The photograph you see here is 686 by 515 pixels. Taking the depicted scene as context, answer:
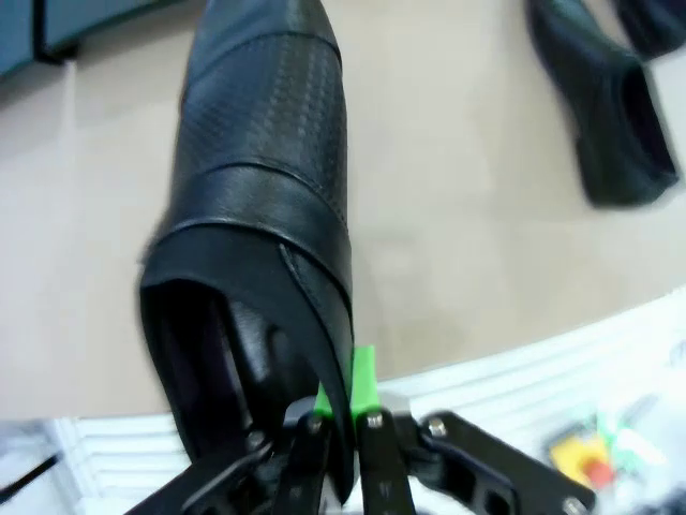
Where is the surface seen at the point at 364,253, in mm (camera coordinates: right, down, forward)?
(16, -8, 316)

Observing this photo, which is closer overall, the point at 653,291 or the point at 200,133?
the point at 200,133

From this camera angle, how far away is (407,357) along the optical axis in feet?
1.055

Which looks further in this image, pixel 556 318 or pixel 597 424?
pixel 597 424

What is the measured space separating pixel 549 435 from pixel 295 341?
1.759 feet

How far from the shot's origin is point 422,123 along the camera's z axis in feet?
1.028

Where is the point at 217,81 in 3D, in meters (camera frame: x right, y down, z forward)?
(-0.049, -0.069, 0.132)

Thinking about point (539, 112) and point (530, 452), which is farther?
point (530, 452)

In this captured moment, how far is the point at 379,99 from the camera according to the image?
12.23 inches

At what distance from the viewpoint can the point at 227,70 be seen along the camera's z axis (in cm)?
13.3

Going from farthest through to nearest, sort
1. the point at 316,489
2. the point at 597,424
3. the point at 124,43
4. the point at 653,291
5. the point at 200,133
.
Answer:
the point at 597,424, the point at 653,291, the point at 124,43, the point at 200,133, the point at 316,489

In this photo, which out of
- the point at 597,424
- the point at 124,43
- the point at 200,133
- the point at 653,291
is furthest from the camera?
the point at 597,424

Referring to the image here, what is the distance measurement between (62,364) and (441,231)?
0.380 metres

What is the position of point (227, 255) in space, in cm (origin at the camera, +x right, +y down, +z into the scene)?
(-2.9, -0.2, 9.4)

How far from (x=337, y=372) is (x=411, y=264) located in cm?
22.4

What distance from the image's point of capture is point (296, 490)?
3.20 inches

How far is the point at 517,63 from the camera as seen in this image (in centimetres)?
31.5

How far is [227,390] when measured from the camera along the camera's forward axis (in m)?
0.132

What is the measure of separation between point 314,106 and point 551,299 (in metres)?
0.296

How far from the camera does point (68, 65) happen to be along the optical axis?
29.3 cm

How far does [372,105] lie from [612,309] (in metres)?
0.308

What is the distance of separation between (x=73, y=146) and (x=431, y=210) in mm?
339

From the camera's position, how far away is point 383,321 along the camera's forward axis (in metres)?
0.319
